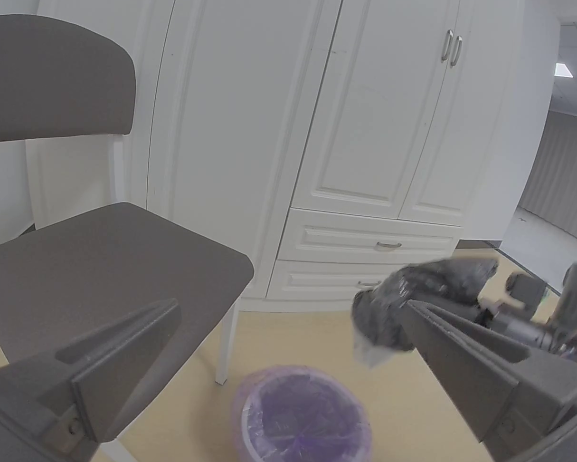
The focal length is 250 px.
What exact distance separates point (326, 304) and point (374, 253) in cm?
28.4

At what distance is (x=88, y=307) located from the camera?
26.4 centimetres

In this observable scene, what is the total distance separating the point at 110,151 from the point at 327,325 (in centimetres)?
90.7

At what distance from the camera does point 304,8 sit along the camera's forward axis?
43.9cm

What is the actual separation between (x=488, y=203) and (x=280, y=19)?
2150 millimetres

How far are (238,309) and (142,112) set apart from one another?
20.06 inches

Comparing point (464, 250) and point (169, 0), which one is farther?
point (464, 250)

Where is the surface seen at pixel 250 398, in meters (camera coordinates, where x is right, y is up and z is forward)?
(-0.069, -0.312, 0.419)

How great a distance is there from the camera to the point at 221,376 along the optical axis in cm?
62.0

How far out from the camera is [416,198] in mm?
805

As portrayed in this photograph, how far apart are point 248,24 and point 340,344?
1026 mm

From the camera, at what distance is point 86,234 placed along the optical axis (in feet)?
1.234

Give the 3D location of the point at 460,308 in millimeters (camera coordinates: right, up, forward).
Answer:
(175, -86, 222)

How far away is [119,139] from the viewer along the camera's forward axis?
46.6cm

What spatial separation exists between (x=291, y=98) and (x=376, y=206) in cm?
43.6

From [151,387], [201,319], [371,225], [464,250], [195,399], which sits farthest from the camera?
[464,250]

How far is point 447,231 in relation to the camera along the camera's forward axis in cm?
91.6

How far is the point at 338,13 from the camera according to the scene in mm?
457

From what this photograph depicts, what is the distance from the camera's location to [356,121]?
2.033 feet

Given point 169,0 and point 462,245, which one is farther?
point 462,245

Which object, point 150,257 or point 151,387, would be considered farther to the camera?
point 150,257

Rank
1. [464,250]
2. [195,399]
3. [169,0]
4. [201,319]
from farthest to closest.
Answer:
1. [464,250]
2. [195,399]
3. [169,0]
4. [201,319]

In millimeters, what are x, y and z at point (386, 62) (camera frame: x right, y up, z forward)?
(274, 452, 545)
